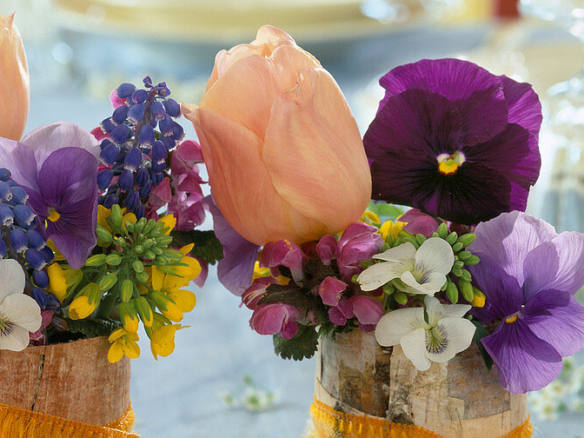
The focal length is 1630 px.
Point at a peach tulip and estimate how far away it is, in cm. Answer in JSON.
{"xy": [281, 142], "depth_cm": 49.4}
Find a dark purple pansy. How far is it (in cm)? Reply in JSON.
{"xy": [454, 140], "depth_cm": 51.4}
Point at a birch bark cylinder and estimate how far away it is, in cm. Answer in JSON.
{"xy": [411, 403], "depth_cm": 52.2}
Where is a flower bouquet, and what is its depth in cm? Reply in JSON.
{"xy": [8, 261], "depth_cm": 48.1}
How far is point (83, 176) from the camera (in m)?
0.489
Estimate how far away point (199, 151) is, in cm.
51.4
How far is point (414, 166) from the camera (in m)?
0.516
